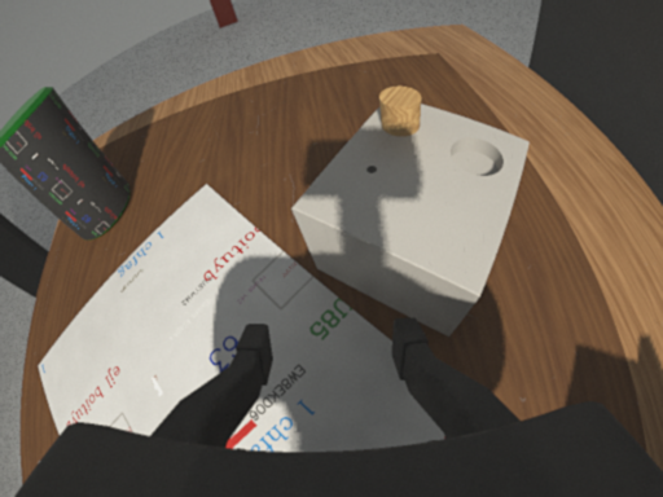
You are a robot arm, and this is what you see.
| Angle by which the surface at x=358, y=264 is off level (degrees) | 90 |
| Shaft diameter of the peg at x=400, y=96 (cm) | 1.8 |
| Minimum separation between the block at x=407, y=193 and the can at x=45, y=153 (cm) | 17.6 |
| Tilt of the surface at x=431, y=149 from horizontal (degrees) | 0 |
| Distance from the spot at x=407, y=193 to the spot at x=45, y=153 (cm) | 22.4 |
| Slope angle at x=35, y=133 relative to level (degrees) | 90 |
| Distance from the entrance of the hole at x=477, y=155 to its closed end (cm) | 0.8 |
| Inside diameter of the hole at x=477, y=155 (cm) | 2.4 |
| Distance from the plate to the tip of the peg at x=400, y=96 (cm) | 1.6 |
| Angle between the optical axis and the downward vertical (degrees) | 32 |
